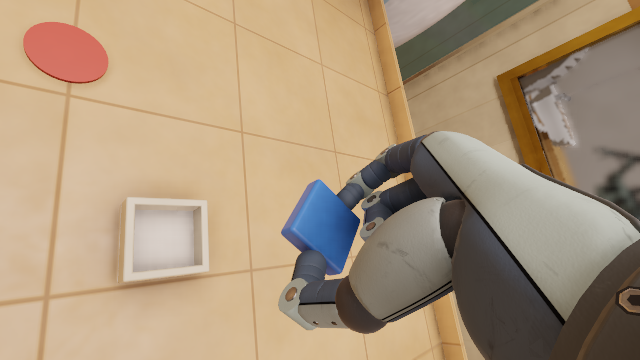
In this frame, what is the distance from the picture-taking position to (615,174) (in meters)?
1.257

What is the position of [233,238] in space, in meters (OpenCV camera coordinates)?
(-0.113, 0.077, 0.389)

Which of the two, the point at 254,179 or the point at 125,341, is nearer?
the point at 125,341

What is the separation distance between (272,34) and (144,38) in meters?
0.236

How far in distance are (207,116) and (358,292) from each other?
1.271 ft

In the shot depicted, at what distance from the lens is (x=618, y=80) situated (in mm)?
1275

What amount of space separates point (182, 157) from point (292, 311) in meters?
0.322

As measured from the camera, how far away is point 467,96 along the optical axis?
1.753 metres

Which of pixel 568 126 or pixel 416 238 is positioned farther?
pixel 568 126

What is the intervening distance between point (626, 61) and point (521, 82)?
37.9 cm

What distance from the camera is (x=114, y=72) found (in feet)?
1.144

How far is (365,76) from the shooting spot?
74.5 cm

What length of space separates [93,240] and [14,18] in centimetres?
23.8

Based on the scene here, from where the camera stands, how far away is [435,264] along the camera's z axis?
2.92 inches

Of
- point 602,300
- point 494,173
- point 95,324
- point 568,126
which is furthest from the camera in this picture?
point 568,126

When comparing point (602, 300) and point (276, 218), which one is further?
point (276, 218)

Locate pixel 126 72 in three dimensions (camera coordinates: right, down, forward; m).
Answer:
(-0.233, -0.129, 0.358)

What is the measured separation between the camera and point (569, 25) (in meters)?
1.426

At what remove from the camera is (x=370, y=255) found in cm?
8.5

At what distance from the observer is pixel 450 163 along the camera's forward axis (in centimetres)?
9.1

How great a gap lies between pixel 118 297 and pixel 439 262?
1.079ft

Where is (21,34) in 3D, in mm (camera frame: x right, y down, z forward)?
(-301, -147, 300)

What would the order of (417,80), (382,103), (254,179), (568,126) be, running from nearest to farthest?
1. (254,179)
2. (382,103)
3. (568,126)
4. (417,80)
